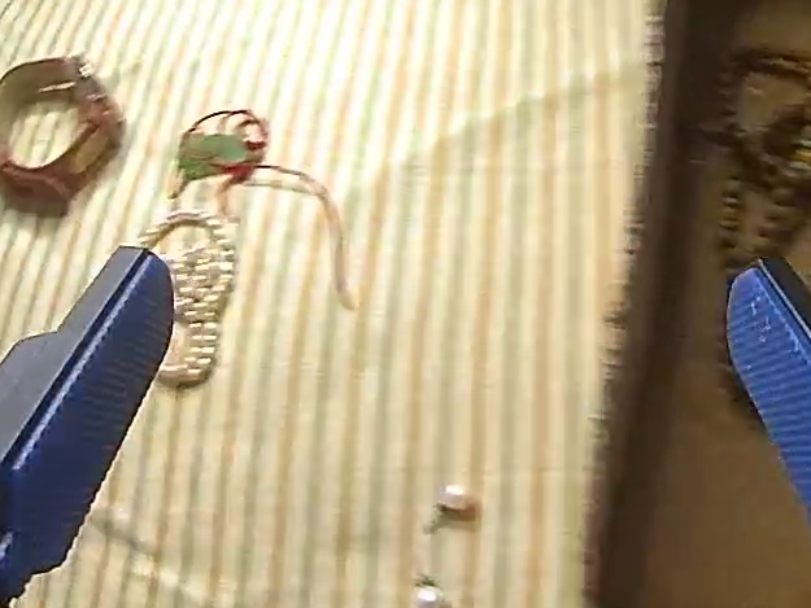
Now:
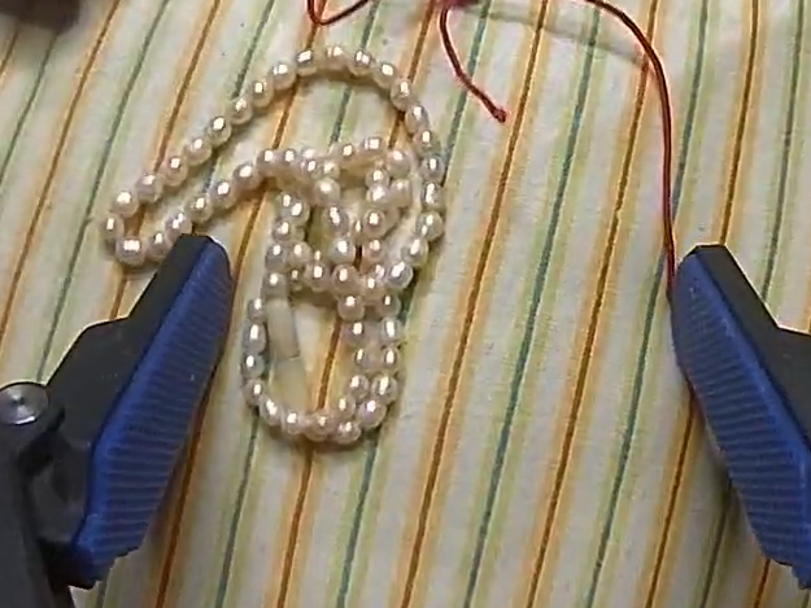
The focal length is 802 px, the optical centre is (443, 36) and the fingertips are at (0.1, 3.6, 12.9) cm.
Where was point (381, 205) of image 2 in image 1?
[205, 273]
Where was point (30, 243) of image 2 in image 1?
[53, 313]
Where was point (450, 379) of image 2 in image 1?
[240, 346]
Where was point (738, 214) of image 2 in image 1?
[375, 259]
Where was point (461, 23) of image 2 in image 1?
[239, 190]
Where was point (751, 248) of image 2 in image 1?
[382, 275]
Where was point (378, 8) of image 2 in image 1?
[202, 189]
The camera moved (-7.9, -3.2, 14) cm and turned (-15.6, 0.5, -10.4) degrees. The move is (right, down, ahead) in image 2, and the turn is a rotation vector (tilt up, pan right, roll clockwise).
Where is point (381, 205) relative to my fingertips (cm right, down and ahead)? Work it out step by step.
Same point in image 1: (205, 273)
Lens distortion: too large to triangulate
Depth ≈ 12.4 cm
Right of the camera = (x − centre x) × depth / focal length = (381 − 443) × 12.4 / 802 = -1.0 cm
Down from the camera = (y − centre y) × depth / focal length = (205 − 36) × 12.4 / 802 = 2.6 cm
Offset = (right, down, depth) − fingertips = (-1.0, 2.6, 12.4) − (0.1, 3.6, 12.9) = (-1.1, -1.0, -0.5) cm
Would closing now pinch that exact spot? maybe
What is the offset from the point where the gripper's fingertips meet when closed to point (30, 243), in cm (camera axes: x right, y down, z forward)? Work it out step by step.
Same point in image 1: (53, 313)
Lens distortion: too large to triangulate
Depth ≈ 11.9 cm
Right of the camera ≈ -7.0 cm
Down from the camera ≈ 3.5 cm
Offset = (right, down, depth) − fingertips = (-7.0, 3.5, 11.9) − (0.1, 3.6, 12.9) = (-7.1, -0.1, -1.0) cm
Would closing now pinch that exact spot? no
